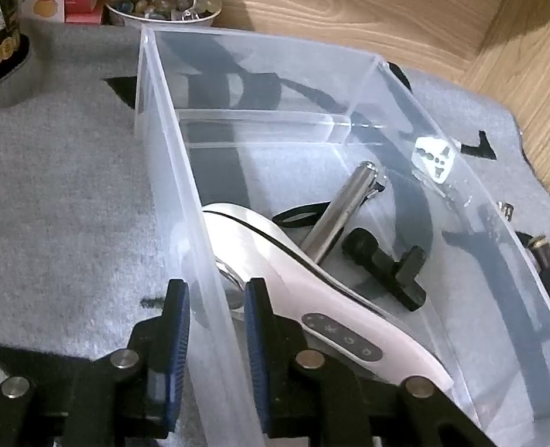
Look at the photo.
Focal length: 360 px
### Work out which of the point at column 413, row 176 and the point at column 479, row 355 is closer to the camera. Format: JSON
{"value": "point at column 479, row 355"}

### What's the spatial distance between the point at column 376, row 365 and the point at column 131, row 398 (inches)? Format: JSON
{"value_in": 4.6}

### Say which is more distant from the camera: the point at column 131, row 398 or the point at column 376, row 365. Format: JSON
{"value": "point at column 376, row 365"}

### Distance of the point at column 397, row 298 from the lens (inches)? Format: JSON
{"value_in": 7.8}

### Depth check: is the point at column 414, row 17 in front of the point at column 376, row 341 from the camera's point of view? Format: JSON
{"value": false}

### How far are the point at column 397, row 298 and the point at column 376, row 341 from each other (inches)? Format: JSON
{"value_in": 2.3}

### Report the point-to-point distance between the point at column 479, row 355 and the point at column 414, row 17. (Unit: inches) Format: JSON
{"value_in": 16.4}

